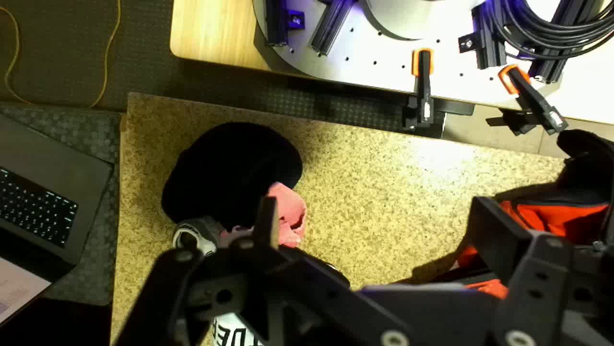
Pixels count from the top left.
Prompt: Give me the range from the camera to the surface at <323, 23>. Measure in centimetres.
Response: 48.4cm

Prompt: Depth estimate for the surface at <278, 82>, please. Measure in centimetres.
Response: 132.0cm

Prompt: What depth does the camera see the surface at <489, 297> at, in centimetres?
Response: 9.5cm

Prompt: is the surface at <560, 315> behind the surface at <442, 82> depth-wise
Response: No

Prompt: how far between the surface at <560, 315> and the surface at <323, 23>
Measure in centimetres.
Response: 47.2cm

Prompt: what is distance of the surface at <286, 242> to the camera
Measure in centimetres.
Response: 52.2cm

